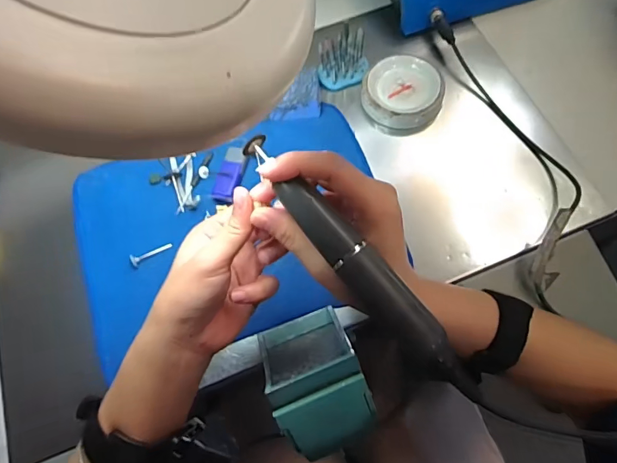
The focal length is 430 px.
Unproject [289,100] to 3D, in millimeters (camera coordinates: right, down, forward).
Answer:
(-20, -147, 492)

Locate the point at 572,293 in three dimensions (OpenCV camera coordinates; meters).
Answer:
(0.288, 0.067, 0.453)

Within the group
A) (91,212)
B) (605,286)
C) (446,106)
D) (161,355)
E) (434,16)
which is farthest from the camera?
(446,106)

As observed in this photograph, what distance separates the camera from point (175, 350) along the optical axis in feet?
0.936

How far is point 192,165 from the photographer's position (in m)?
0.486

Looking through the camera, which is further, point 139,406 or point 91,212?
point 91,212

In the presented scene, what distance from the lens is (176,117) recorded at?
0.188 m

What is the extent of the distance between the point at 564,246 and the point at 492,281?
0.341 feet

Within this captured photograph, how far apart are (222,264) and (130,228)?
23.1 centimetres

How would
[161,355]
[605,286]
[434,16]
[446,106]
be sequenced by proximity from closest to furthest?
[161,355] → [605,286] → [434,16] → [446,106]

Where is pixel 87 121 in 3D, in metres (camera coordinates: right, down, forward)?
(-0.083, -0.041, 0.171)

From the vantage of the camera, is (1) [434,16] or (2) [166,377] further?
(1) [434,16]

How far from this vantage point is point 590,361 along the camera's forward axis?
32.1cm

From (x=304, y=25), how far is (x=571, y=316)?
41.6cm

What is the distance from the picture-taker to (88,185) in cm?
48.9

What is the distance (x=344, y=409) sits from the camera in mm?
337

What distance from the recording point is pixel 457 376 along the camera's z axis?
23.6 centimetres

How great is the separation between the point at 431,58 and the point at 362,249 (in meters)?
0.394

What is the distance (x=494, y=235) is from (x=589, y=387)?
0.403m

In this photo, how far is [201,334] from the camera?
0.945 feet

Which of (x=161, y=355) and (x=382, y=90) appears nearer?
(x=161, y=355)

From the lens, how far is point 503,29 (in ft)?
2.044
